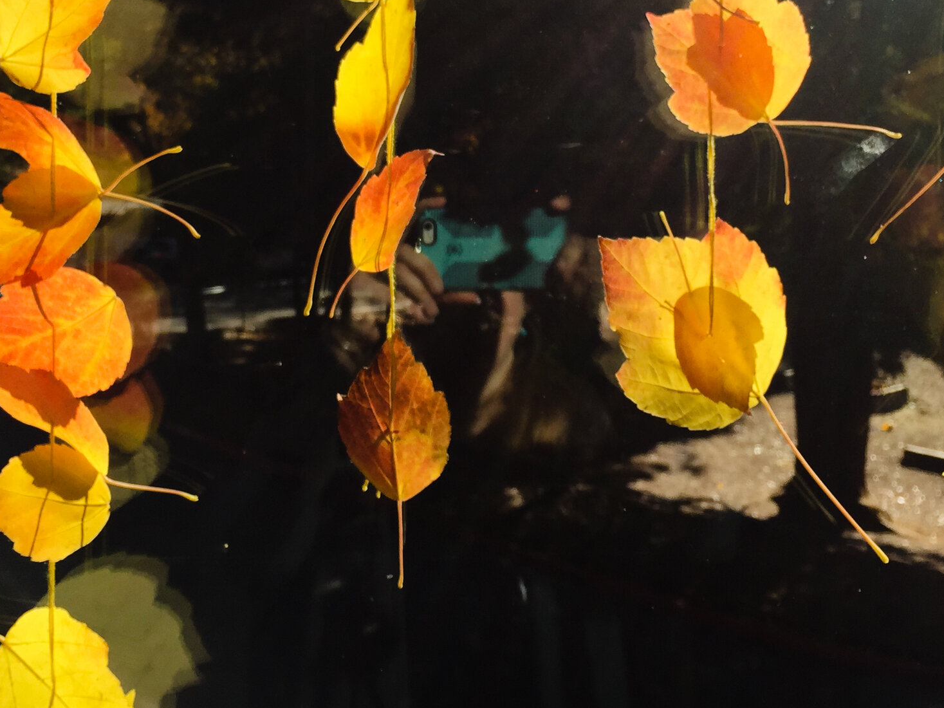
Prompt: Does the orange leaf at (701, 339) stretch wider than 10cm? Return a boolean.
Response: False

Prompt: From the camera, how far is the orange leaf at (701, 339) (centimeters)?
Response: Roughly 33.6cm.

